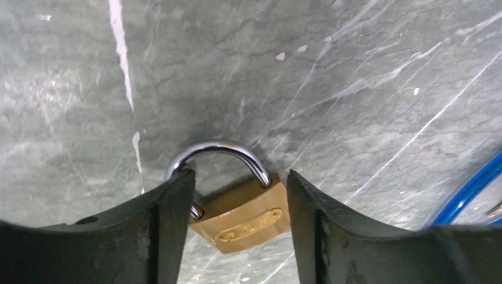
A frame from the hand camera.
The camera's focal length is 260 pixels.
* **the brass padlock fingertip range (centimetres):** 3.5
